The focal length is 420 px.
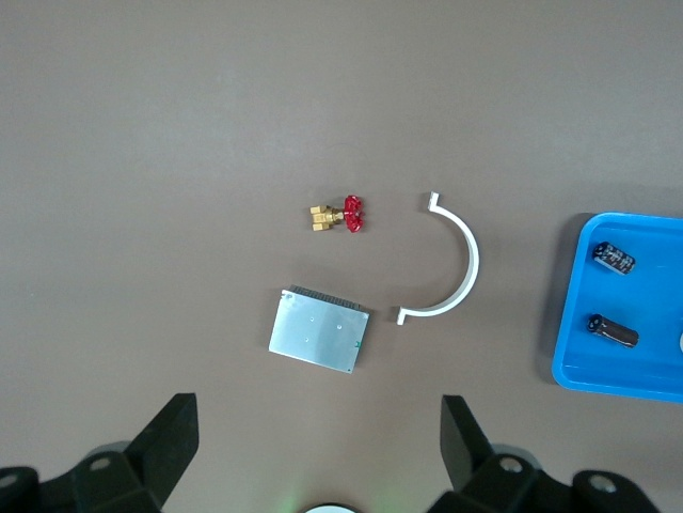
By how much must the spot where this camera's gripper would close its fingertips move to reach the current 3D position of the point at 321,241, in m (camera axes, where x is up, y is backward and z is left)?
(0.092, -0.454, 0.024)

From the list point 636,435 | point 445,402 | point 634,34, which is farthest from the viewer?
point 636,435

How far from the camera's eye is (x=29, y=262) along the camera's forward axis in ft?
2.147

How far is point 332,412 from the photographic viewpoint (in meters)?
0.670

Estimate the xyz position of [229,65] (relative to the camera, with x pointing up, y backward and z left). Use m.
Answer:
(0.275, -0.580, 0.162)

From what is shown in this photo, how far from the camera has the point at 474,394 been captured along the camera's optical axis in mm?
649

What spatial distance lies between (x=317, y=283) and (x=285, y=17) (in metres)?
0.377

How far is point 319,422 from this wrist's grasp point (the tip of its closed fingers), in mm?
550

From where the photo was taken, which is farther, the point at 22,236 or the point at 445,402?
the point at 22,236

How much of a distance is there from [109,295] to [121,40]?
0.381 metres

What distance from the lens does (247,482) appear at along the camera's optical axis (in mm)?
704

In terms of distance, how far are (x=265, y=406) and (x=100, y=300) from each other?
12.38 inches

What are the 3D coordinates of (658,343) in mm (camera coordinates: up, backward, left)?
(-123, -614, -470)

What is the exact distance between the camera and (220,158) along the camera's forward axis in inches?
23.84

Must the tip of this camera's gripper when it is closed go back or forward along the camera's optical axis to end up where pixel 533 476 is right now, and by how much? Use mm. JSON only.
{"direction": "back", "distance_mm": 64}

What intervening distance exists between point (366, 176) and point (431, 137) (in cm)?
10.6

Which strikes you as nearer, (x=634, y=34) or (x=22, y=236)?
(x=634, y=34)

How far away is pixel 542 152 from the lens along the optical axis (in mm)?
575

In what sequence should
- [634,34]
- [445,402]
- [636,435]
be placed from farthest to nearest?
[636,435], [634,34], [445,402]

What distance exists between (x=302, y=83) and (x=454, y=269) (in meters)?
0.344

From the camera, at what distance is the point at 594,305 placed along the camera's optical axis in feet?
1.997

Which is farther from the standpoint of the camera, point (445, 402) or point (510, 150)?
point (510, 150)

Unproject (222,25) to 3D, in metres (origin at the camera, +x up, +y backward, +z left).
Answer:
(0.328, -0.571, 0.170)

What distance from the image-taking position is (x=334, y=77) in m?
0.575

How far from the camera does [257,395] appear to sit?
26.48 inches

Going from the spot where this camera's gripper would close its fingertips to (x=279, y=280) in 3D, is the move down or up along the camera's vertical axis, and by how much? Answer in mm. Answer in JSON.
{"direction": "up", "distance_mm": 32}

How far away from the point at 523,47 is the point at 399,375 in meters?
0.502
